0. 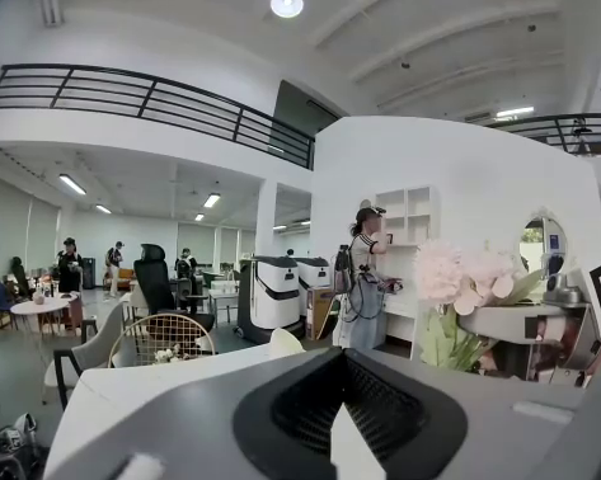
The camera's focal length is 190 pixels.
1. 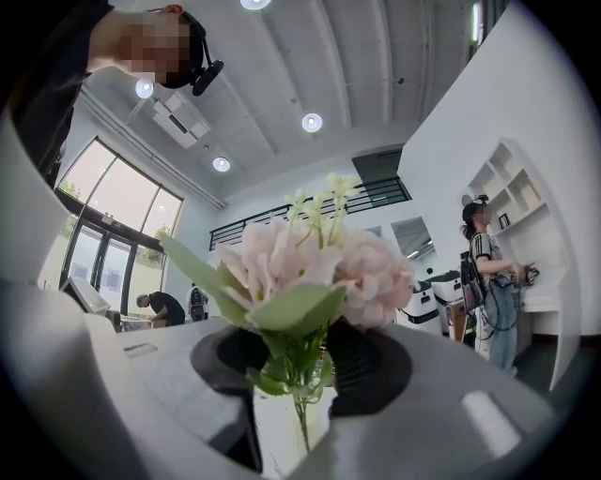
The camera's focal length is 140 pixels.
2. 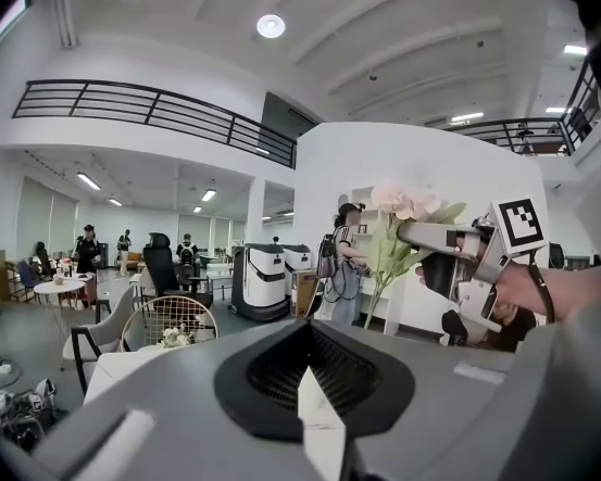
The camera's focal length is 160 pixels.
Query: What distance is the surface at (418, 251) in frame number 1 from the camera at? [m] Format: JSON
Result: {"value_m": 5.61}
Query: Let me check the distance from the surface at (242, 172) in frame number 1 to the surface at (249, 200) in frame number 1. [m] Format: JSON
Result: {"value_m": 1.63}
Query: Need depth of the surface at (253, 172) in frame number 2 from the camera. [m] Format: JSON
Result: {"value_m": 3.00}
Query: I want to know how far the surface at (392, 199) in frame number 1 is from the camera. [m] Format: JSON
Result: {"value_m": 3.17}
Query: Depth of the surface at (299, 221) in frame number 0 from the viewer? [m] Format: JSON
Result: {"value_m": 6.61}
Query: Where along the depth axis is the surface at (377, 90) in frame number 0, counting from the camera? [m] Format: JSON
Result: {"value_m": 5.03}
